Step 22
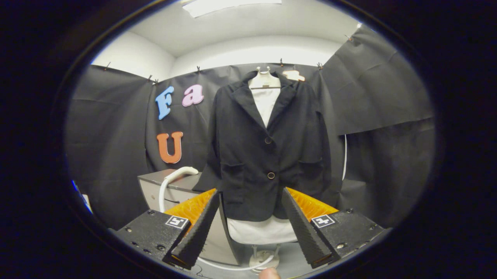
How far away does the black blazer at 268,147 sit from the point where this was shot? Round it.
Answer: 0.39 m.
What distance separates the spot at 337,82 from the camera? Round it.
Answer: 0.70 m.
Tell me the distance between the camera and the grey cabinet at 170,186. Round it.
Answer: 0.41 m.
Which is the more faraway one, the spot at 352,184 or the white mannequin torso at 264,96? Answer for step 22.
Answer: The spot at 352,184.
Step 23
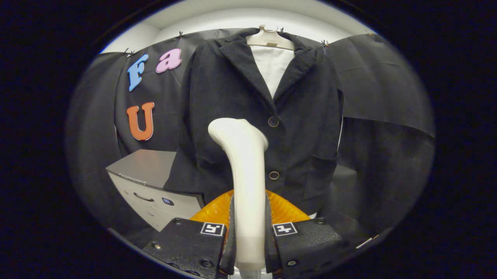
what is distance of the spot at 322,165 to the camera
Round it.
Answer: 0.26 m.
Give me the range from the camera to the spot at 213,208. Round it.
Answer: 0.09 m.
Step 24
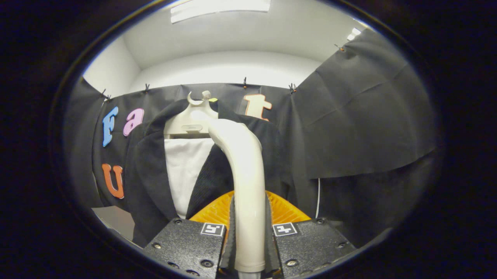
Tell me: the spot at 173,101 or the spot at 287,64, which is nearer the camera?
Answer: The spot at 173,101.
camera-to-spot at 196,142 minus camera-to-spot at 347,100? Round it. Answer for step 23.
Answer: -0.34 m.
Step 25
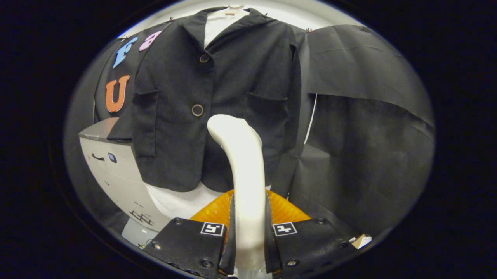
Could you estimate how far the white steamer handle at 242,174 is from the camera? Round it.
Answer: 0.12 m.
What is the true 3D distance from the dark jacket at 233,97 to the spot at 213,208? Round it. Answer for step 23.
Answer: 0.21 m.
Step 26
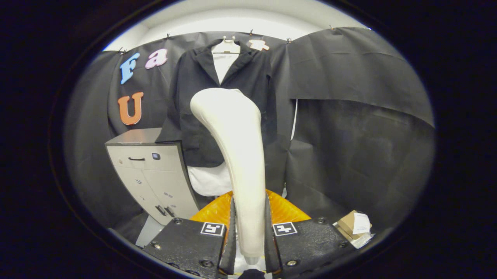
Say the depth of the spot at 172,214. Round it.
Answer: 0.56 m.
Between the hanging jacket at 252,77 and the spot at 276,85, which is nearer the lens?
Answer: The hanging jacket at 252,77.
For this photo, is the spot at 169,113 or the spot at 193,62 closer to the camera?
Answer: The spot at 193,62.
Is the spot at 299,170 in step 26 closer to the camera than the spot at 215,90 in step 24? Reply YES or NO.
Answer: NO.
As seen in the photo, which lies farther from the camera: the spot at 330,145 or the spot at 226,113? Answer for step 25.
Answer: The spot at 330,145.
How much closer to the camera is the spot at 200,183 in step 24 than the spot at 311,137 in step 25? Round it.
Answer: 0.65 m.
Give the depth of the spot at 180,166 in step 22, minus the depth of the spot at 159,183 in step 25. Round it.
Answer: 0.73 m.
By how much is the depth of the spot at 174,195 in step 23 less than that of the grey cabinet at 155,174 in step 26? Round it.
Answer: 0.19 m.
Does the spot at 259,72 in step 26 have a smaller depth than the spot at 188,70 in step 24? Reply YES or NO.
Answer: YES.
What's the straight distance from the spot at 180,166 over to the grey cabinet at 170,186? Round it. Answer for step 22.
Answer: 0.59 m.
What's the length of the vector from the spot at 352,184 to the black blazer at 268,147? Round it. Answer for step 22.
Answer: 0.84 m.
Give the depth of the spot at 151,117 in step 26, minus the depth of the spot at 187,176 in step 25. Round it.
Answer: 0.54 m.
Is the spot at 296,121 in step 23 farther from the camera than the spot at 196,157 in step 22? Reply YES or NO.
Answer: NO.
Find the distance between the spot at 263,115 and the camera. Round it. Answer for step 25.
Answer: 0.23 m.
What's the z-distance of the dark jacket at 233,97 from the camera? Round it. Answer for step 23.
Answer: 0.23 m.
